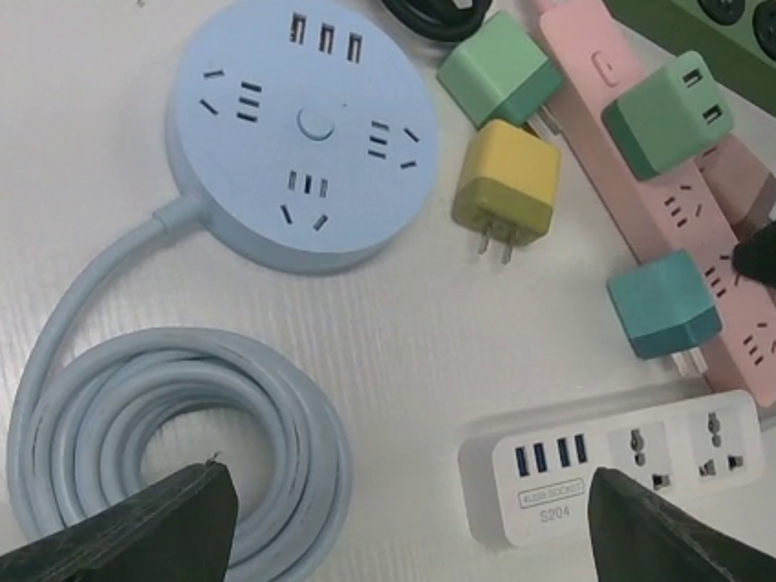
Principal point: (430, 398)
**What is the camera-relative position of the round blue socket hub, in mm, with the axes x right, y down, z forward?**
(-50, -106, 280)

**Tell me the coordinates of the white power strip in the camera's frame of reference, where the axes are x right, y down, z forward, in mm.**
(127, 24, 346)

